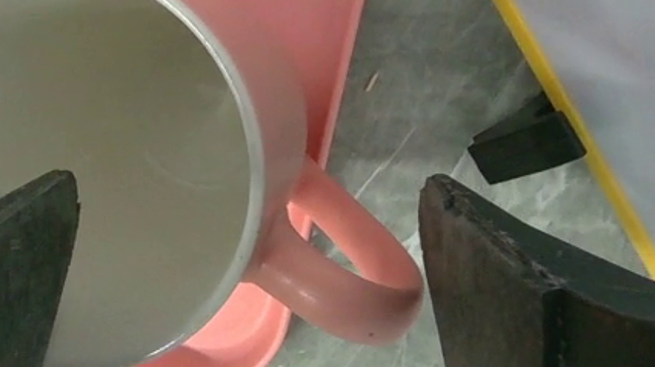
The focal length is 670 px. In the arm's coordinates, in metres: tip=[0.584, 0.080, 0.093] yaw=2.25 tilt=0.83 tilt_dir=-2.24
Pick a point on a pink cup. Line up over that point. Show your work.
Pink cup: at (77, 66)
Spot straight below the gripper: (306, 147)
Offset right in the image ≈ -0.053 m
Offset up in the image ≈ 0.026 m
Image right, in the arm's axes = (cos(yaw), sin(yaw)) = (cos(2.25), sin(2.25)) = (-0.628, 0.778)
Image up, in the arm's axes = (-sin(yaw), cos(yaw)) = (-0.778, -0.628)
Move = offset right · image right + offset up · image up = -0.053 · (-0.628, 0.778) + 0.026 · (-0.778, -0.628) = (0.013, -0.058) m
Goal = tip + move = (0.584, 0.080) + (0.013, -0.058) = (0.597, 0.022) m
Length of the move = √(0.013² + (-0.058)²) = 0.059 m
Lined up before the move (within 0.02 m)? 0.059 ≥ 0.02, so no
